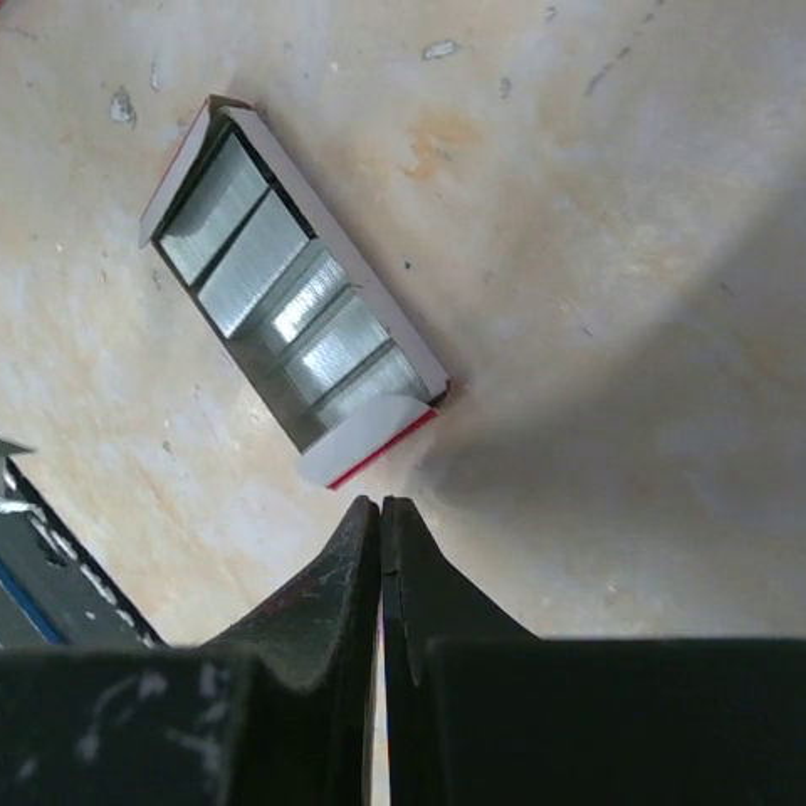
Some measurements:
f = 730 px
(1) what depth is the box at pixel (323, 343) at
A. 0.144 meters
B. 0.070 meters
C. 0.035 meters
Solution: A
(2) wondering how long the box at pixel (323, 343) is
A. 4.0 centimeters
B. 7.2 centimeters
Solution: B
